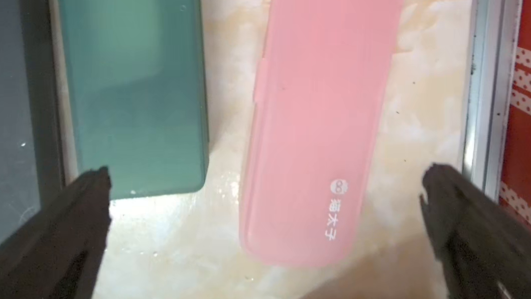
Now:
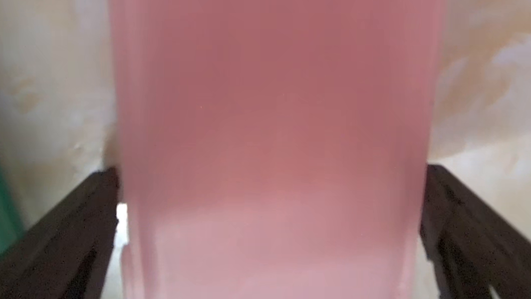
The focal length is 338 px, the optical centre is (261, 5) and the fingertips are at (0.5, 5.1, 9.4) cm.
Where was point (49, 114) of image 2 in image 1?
out of view
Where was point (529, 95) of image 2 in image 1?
[444, 27]
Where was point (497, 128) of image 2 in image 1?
[429, 41]
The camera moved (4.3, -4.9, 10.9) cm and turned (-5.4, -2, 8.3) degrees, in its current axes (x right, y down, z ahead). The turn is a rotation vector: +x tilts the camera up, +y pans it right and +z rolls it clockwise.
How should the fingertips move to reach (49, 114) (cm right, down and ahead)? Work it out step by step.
In image 1: out of view, so can't triangulate
Estimated depth ≈ 9.1 cm
Right of the camera ≈ -5.7 cm
Down from the camera ≈ 2.7 cm
From the fingertips = (right, down, depth) - fingertips = (-5.7, 2.7, 9.1) - (0.5, 5.1, 9.4) = (-6.2, -2.4, -0.3) cm
Is that point where the fingertips would close? no
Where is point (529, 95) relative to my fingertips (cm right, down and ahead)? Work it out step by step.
In image 1: (444, 27)
Lens distortion: small
With the camera's turn undone = (444, 27) rotated by (5.4, 2, -8.3) degrees = (459, -33)
Shift in y = -33 - 95 = -128 px
Pixels from centre = -33 - 5 = -38 px
Depth = (focal length × move down - pixels from centre × move ahead) / shift = (338 × (-4.9) - (-38) × 10.9) / (-128) = (-1656.2 - (-414.2)) / (-128) = -1242 / (-128) = 9.7 cm
Right of the camera ≈ 7.7 cm
Down from the camera ≈ 2.4 cm
From the fingertips = (right, down, depth) - fingertips = (7.7, 2.4, 9.7) - (0.5, 5.1, 9.4) = (7.2, -2.7, 0.3) cm
Is that point where the fingertips would close? no
